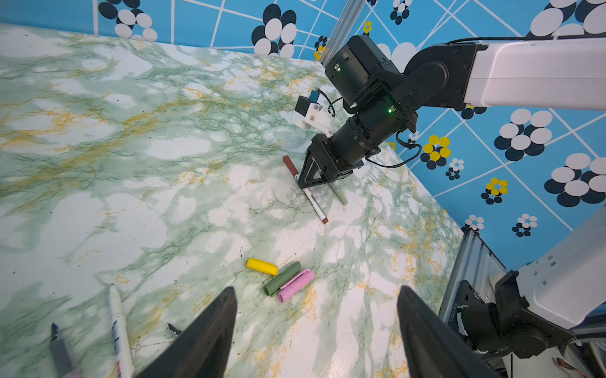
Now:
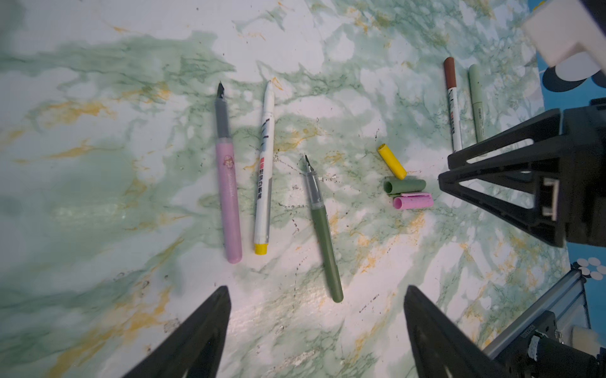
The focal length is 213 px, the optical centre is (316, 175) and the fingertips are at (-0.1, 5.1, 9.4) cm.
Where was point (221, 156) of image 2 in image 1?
out of view
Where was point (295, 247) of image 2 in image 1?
out of view
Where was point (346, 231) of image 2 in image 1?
[239, 360]
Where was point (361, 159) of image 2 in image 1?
[233, 284]
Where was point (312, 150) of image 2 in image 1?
[178, 311]
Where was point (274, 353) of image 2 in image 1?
out of view
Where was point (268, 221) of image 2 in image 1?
out of view
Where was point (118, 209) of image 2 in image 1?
out of view
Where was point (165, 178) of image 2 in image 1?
out of view
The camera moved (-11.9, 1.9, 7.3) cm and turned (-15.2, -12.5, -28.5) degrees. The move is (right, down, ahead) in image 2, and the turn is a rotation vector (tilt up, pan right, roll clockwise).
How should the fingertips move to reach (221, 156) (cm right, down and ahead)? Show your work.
In image 1: out of view, so can't triangulate
Depth ≈ 14.9 cm
Right of the camera = (x − centre x) × depth ÷ focal length = (221 − 316) × 14.9 ÷ 213 = -6.6 cm
Down from the camera = (y − centre y) × depth ÷ focal length = (156 − 175) × 14.9 ÷ 213 = -1.3 cm
From the fingertips = (right, down, depth) − fingertips = (-6.6, -1.3, 14.9) − (-0.1, 5.1, 9.4) = (-6.5, -6.4, 5.5) cm
Between the fingers? no
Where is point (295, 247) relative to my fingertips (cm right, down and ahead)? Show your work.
In image 1: out of view, so can't triangulate
Depth ≈ 17.9 cm
Right of the camera ≈ -1.8 cm
Down from the camera ≈ 5.7 cm
From the fingertips = (right, down, depth) − fingertips = (-1.8, 5.7, 17.9) − (-0.1, 5.1, 9.4) = (-1.7, 0.6, 8.5) cm
Between the fingers? no
